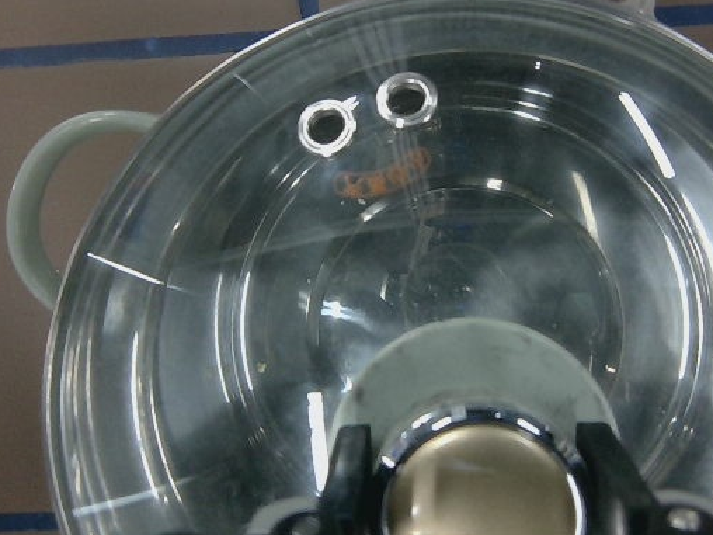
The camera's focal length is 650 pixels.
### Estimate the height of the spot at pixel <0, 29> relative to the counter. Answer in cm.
around 0.0 centimeters

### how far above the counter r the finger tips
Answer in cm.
around 16.4 centimeters

